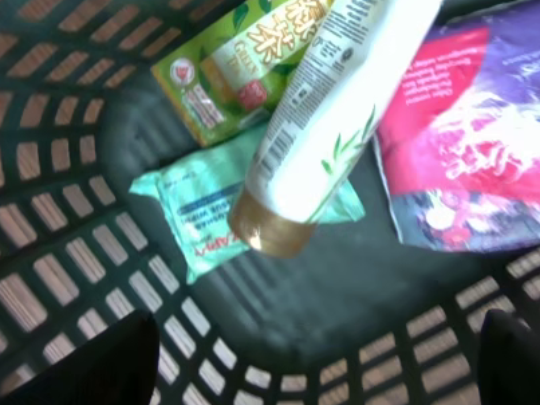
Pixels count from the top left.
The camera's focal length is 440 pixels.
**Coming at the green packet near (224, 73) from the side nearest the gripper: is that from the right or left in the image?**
right

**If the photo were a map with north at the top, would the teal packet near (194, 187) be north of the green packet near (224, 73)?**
no

